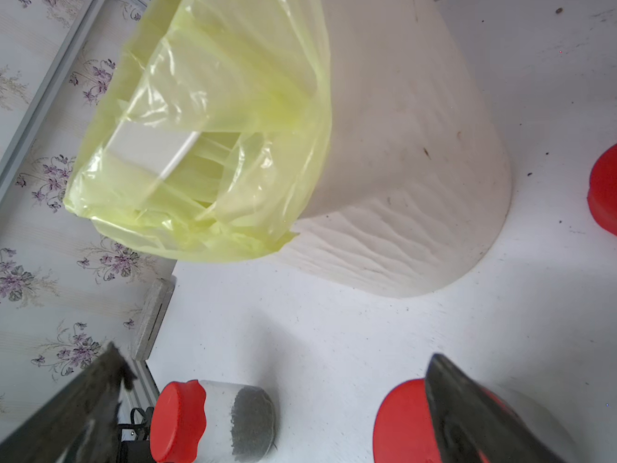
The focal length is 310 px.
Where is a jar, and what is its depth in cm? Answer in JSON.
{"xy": [212, 420], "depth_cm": 32.3}
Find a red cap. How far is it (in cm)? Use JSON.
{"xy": [404, 443], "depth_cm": 15.5}
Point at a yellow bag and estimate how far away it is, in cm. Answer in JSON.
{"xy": [221, 71], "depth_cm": 10.8}
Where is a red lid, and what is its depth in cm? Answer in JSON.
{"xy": [178, 418], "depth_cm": 30.8}
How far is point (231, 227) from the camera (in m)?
0.131
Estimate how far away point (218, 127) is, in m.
0.118
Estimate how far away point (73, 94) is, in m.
0.691
